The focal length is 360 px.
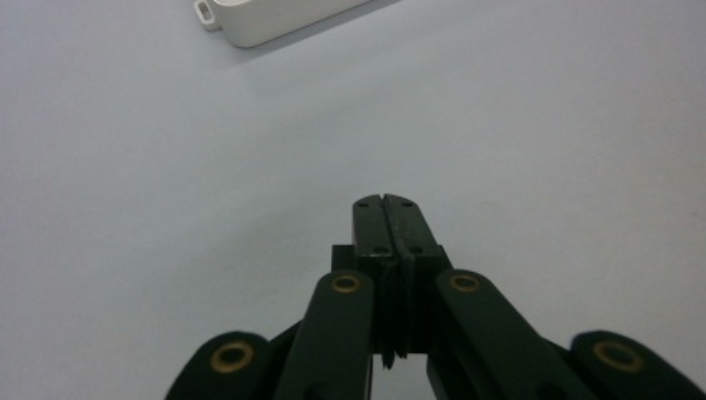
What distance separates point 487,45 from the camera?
0.651ft

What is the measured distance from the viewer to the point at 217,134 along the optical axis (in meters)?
0.18

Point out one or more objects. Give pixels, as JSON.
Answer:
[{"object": "power strip", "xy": [265, 17]}]

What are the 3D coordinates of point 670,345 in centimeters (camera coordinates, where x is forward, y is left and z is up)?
(14.3, -12.6, -5.8)

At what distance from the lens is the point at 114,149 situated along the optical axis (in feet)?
0.58

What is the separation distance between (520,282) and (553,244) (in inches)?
0.94

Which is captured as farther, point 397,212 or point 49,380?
point 49,380

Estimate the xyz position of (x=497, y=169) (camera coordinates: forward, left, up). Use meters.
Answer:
(0.170, -0.068, 0.015)

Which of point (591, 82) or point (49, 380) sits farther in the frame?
point (591, 82)

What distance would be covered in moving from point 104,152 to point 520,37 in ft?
0.75

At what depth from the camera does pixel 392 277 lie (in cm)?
8.0

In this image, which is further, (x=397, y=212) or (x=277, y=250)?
(x=277, y=250)

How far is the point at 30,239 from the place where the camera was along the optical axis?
0.16 metres

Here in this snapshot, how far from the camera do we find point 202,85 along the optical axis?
191 millimetres

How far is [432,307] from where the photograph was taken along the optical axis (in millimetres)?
76

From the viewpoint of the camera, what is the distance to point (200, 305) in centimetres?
14.8

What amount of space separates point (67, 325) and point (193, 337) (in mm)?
52

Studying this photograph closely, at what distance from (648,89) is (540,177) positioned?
83mm
